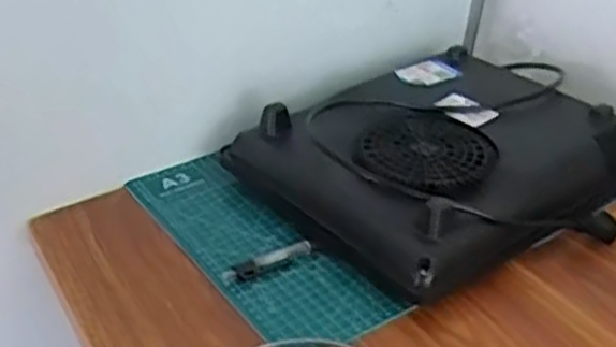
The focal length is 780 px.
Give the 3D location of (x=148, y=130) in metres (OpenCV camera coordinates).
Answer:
(-0.155, -0.042, 0.750)

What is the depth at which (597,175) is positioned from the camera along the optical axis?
0.72 metres

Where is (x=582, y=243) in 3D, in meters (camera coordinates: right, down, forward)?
(0.241, 0.061, 0.696)

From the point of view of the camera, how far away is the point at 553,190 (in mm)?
691

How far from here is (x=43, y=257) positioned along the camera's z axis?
73.1 cm

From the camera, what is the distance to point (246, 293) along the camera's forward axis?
632mm

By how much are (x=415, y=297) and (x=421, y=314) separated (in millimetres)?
14

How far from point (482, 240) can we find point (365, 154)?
128mm

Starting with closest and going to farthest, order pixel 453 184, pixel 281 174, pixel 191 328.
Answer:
pixel 191 328
pixel 453 184
pixel 281 174

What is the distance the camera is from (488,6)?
0.96 m

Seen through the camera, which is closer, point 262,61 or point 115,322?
point 115,322

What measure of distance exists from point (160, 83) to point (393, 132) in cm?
22.0

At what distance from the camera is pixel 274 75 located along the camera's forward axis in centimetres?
83.3

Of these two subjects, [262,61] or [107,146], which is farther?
[262,61]

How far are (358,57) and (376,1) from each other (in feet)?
0.23

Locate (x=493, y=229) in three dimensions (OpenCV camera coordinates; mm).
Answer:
(155, 47, 659)

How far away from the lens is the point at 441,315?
0.61 m

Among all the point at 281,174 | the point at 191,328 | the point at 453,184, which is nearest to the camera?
the point at 191,328

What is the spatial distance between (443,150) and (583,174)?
125 mm

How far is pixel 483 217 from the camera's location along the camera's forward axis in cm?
65.5

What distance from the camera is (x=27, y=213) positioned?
2.420ft

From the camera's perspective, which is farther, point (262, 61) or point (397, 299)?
point (262, 61)

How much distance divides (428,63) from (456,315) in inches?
13.24
